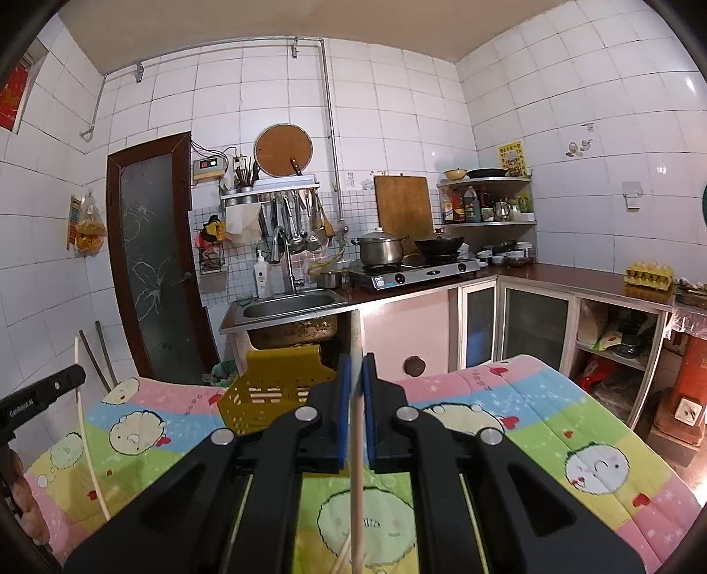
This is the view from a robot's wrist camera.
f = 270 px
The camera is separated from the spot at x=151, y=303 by 138 cm.
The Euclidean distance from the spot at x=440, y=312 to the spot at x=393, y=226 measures 70 cm.
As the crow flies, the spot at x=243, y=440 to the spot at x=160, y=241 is 178 cm.
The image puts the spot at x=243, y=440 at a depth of 6 cm.
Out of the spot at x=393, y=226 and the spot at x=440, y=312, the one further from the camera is the spot at x=393, y=226.
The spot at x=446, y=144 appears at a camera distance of 192 cm.
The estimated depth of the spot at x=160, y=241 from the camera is 135 cm.
